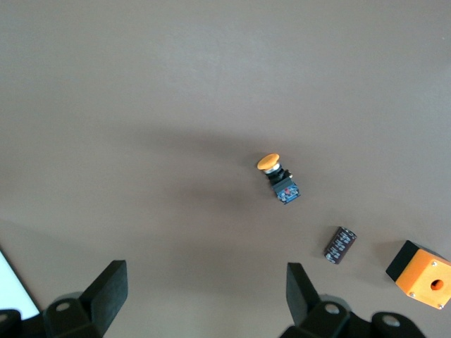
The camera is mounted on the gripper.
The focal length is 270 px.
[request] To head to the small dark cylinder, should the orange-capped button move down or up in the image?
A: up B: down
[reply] B
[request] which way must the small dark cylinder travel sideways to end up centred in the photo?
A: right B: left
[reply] B
